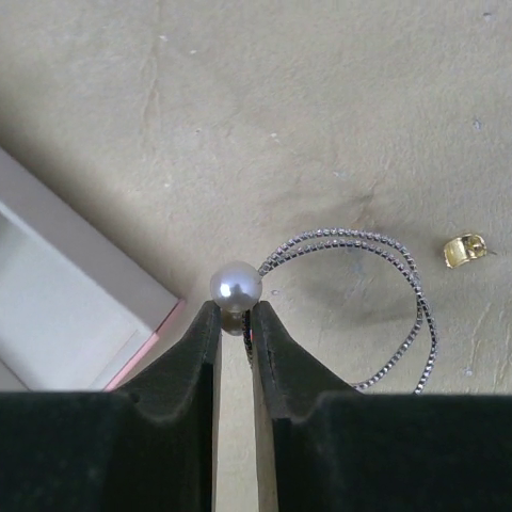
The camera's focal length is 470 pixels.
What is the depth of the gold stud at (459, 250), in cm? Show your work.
Real size ≈ 1.3 cm
Edges: (445, 256), (483, 241)
Apparent size = √((483 − 445)² + (256 − 241)²) = 41 px
Depth = focal length × real size ÷ apparent size = 470 × 1.3 ÷ 41 = 14.9 cm
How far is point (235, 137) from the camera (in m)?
0.169
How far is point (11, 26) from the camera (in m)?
0.176
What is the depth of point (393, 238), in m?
0.168
